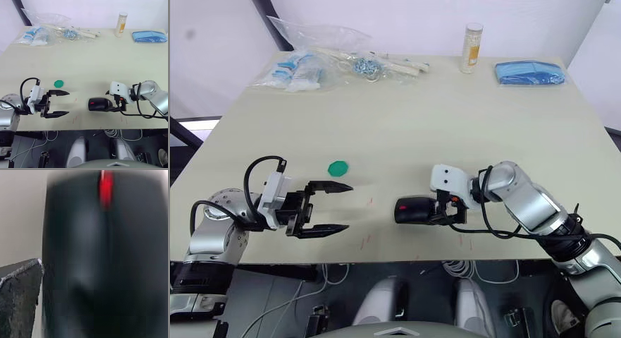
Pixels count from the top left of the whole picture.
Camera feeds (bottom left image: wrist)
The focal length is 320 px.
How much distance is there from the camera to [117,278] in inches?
4.73

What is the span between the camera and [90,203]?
0.135 metres

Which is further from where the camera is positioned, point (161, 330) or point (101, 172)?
point (101, 172)

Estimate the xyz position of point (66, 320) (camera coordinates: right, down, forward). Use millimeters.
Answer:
(-6, 25, 121)

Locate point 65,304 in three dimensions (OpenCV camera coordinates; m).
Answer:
(-0.007, 0.019, 0.124)

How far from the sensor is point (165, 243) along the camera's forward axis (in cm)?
13.1

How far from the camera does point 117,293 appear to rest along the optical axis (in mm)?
118

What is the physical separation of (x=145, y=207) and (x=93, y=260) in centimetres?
3.3

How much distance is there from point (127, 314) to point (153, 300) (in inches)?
0.46

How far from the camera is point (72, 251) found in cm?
13.0

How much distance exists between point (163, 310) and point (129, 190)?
5.3cm

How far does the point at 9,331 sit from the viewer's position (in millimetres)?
74

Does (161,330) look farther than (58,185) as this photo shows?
No

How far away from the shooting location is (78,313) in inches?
4.71

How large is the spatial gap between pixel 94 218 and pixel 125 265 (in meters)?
0.024

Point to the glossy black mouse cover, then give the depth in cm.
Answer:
(113, 332), 11.5 cm

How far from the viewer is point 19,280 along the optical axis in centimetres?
8.0
